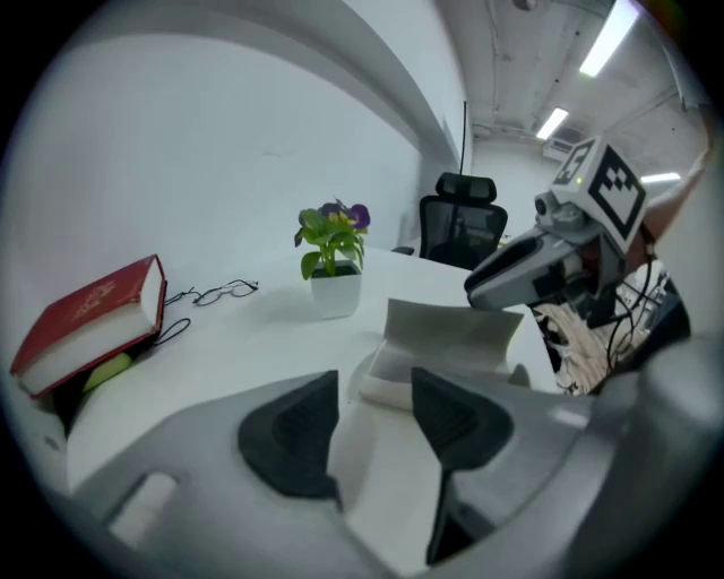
How much is the distance from the point at (463, 356) to the point at (463, 361) in cm? Leave out the unit.
=> 0.5
What's the distance from my viewpoint to the point at (236, 156) in cm? Leave out the unit.
=> 25.4
What's the range from the camera to the point at (463, 361) in cm? Leave out the unit.
=> 16.6
